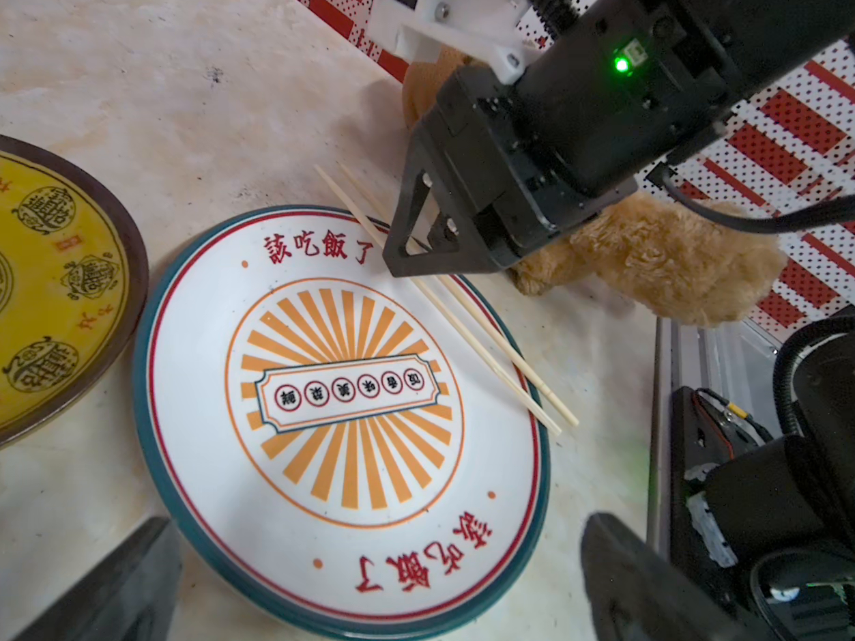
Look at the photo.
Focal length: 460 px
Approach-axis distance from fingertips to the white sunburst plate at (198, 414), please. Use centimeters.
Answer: 7.8 cm
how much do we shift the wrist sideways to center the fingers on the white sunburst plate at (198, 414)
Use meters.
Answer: Left: 0.071 m
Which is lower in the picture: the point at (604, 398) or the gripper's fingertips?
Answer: The gripper's fingertips
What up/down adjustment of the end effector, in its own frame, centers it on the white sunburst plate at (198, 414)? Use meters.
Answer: Down: 0.039 m
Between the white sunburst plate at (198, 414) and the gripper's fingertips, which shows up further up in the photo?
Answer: The white sunburst plate at (198, 414)
